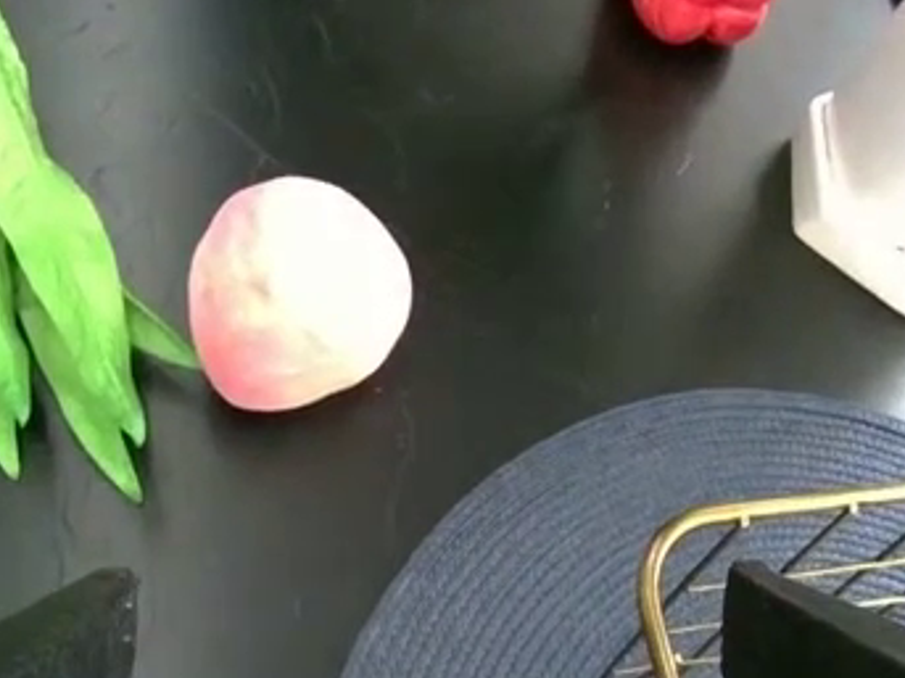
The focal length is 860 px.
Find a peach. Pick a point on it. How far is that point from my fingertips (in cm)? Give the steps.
Where the fingertips would meet: pixel (446, 611), depth ≈ 10.9 cm
Peach: pixel (302, 270), depth ≈ 27.1 cm
Ahead = object depth - fingertip depth = 27.1 - 10.9 = 16.2 cm
Right of the fingertips ≈ -3.0 cm
Down from the fingertips ≈ -8.0 cm
Straight-line distance = √(ahead² + right² + down²) = √(16.2² + (-3.0)² + (-8.0)²) = 18.3 cm
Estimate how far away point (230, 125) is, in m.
0.371
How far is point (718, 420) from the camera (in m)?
0.342
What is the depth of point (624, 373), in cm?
34.6
